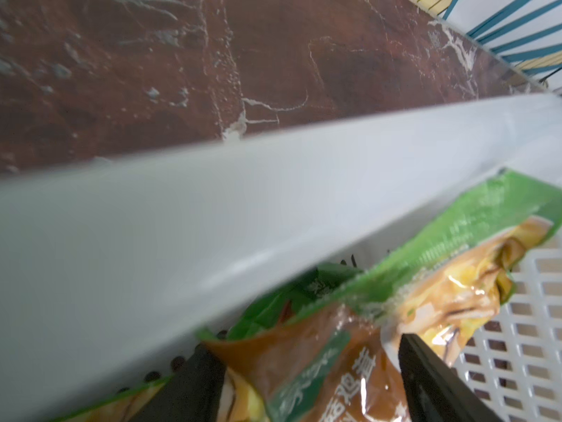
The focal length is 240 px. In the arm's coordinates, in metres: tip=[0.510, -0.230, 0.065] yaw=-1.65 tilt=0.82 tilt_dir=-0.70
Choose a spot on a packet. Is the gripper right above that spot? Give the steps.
Packet: pixel (321, 365)
Going straight down, the gripper lands at: (312, 343)
Offset right in the picture ≈ -0.005 m, ignoring height (the point only appears right of the landing spot because of the viewpoint)
Offset up in the picture ≈ -0.002 m
Picture right, in the arm's axes = (cos(yaw), sin(yaw)) = (cos(-1.65), sin(-1.65)) = (-0.079, -0.997)
Picture up, in the arm's axes = (-sin(yaw), cos(yaw)) = (0.997, -0.079)
Move = offset right × picture right + offset up × picture up = -0.005 × (-0.079, -0.997) + (-0.002) × (0.997, -0.079) = (-0.002, 0.005) m
New position = tip + move = (0.510, -0.230) + (-0.002, 0.005) = (0.508, -0.225) m
Length of the move = √((-0.002)² + 0.005²) = 0.005 m
Lined up (within 0.02 m)? 0.005 < 0.02, so yes
